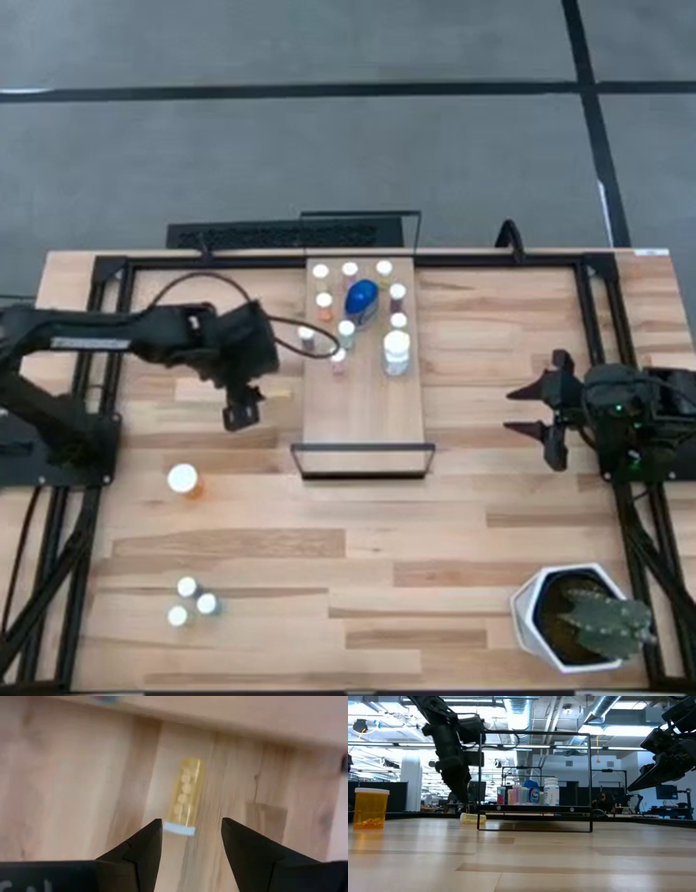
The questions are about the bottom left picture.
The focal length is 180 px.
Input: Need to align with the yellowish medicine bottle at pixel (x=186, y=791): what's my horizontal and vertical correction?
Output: left 0.000 meters, up 0.003 meters
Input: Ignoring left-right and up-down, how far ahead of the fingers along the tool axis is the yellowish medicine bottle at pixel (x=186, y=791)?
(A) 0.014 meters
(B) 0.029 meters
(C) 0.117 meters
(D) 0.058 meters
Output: (D) 0.058 meters
